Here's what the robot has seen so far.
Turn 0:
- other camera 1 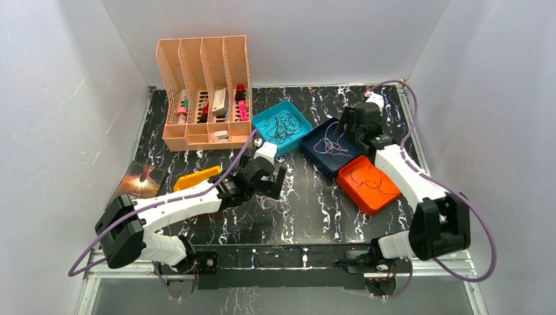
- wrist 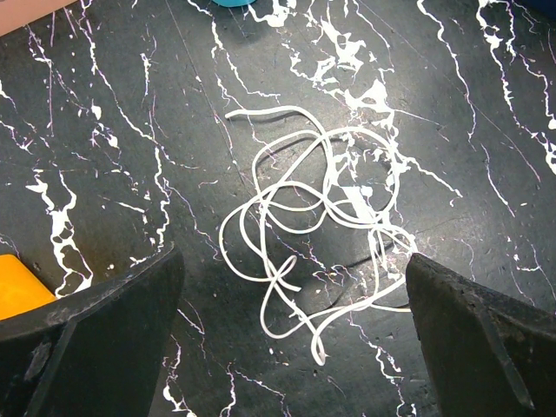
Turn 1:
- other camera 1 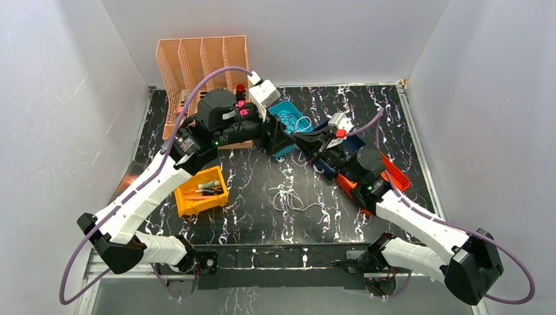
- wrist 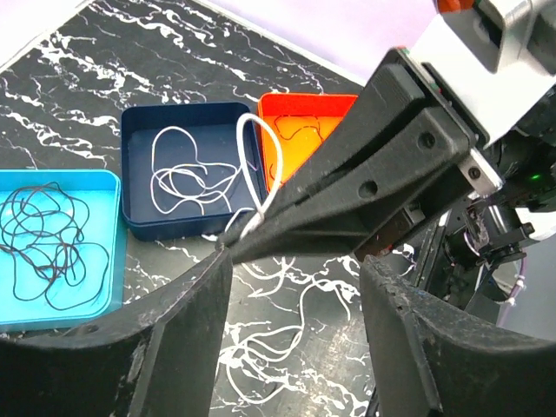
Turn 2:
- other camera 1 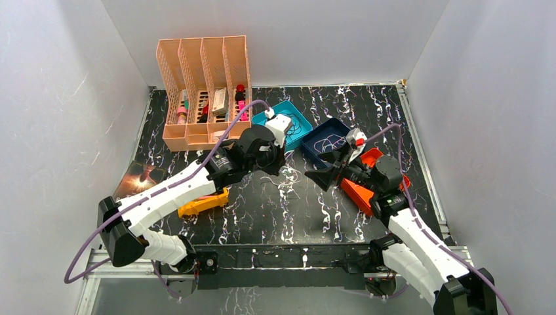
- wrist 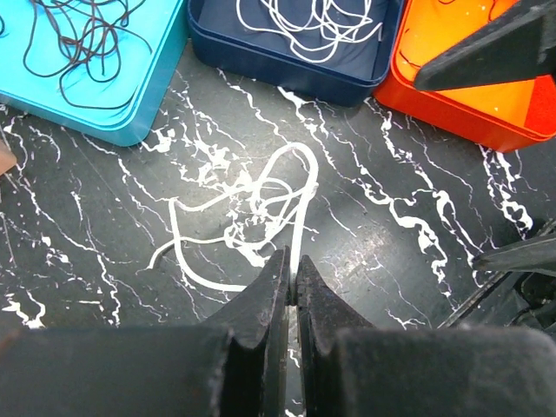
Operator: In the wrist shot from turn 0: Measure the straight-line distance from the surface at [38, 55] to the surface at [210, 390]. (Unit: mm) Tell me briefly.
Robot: Just about 247 mm.
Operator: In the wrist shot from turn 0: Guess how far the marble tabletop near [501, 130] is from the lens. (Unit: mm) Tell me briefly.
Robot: 243 mm from the camera.
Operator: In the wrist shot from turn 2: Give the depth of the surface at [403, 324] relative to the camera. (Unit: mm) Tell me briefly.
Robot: 375 mm from the camera.
